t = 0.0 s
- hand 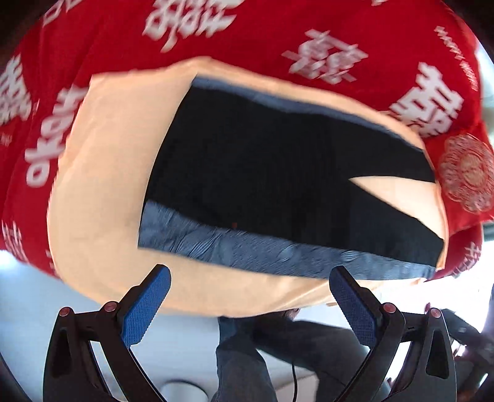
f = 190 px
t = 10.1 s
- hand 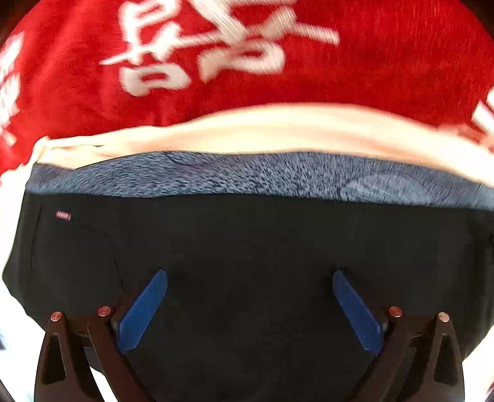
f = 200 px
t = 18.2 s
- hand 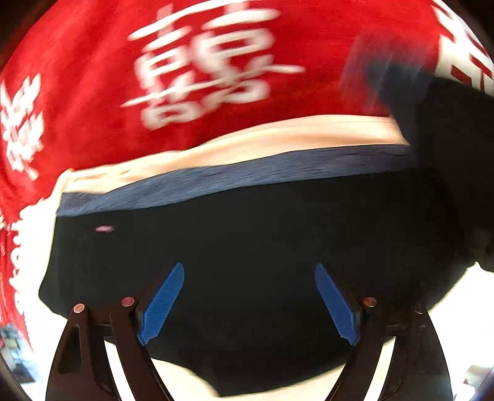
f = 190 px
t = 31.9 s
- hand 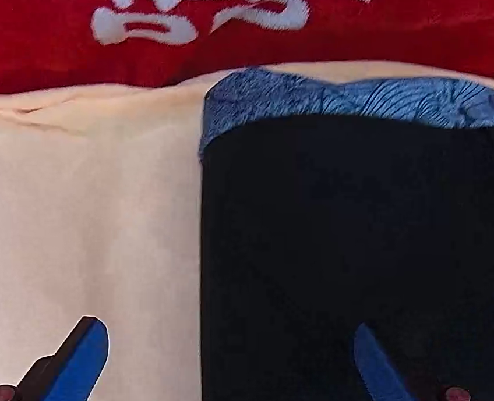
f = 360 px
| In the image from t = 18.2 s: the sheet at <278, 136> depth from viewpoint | 22 centimetres |
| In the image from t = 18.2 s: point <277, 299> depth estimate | 16 centimetres |
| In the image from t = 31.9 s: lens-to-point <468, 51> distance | 22 centimetres |
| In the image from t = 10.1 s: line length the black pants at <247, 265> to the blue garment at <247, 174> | 6 centimetres |
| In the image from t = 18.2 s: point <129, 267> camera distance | 20 centimetres |
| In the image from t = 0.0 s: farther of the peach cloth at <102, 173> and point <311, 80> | point <311, 80> |
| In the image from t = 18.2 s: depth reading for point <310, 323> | 15 centimetres |
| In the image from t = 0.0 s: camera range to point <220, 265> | 26 centimetres |
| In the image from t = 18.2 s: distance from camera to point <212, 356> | 15 centimetres |
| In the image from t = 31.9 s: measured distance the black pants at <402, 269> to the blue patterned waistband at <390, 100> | 8 centimetres |
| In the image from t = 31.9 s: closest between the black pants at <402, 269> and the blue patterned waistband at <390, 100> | the black pants |
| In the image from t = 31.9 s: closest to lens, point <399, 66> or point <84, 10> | point <84, 10> |
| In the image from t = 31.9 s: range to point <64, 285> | 21 centimetres |
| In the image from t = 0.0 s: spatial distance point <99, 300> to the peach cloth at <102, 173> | 23 centimetres |
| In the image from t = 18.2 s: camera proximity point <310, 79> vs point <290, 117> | point <310, 79> |
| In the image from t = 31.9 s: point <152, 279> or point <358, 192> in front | point <358, 192> |
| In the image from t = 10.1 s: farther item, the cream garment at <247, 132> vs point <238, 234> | the cream garment at <247, 132> |
